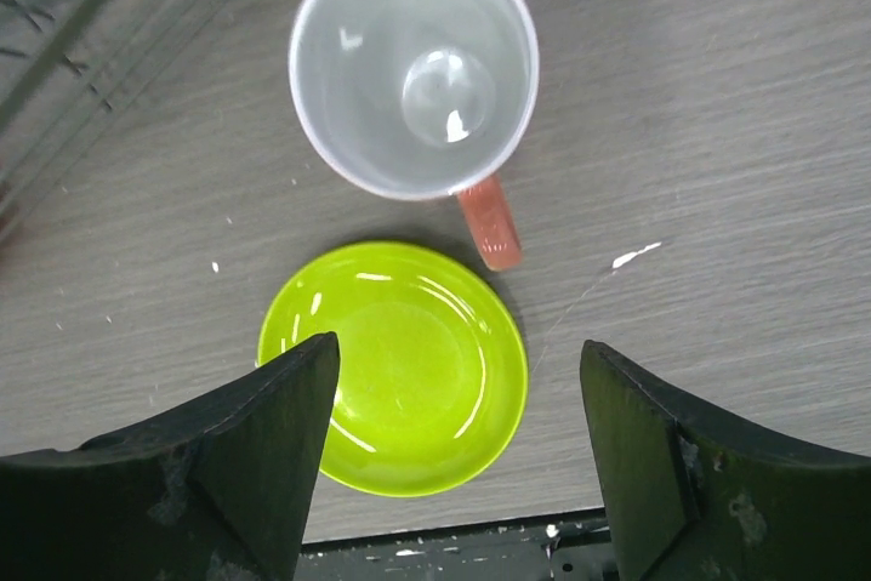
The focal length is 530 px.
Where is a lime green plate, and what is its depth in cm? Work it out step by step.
Position in the image: (393, 366)
Edges: (332, 251), (468, 480)
Apparent span = sqrt((468 - 332)^2 + (480 - 251)^2) = 266 px
True span ≈ 15.0 cm
Depth = focal length * true span / apparent span = 530 * 15.0 / 266 = 29.9 cm
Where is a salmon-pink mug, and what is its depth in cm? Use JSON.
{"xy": [414, 90], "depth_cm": 26.2}
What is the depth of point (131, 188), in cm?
29.5
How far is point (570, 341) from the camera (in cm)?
29.3
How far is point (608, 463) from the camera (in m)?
0.12
